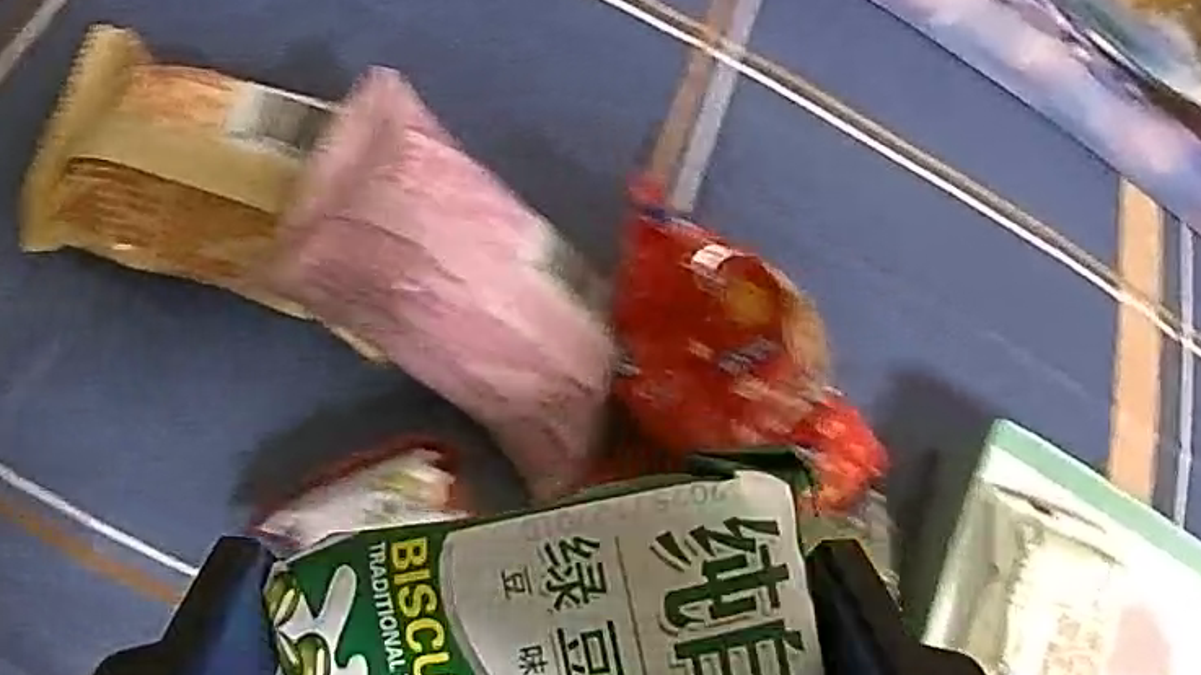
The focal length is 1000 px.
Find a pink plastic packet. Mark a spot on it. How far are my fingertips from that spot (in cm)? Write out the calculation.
Where the fingertips would meet: pixel (528, 561), depth ≈ 13.1 cm
Pink plastic packet: pixel (403, 243), depth ≈ 20.2 cm
Forward = object depth - fingertip depth = 20.2 - 13.1 = 7.1 cm
Right of the fingertips ≈ -2.6 cm
Down from the fingertips ≈ -4.6 cm
Distance = √(forward² + right² + down²) = √(7.1² + (-2.6)² + (-4.6)²) = 8.9 cm
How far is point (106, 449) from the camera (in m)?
0.202
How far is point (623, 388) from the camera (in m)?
0.230
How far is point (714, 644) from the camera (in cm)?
9.5
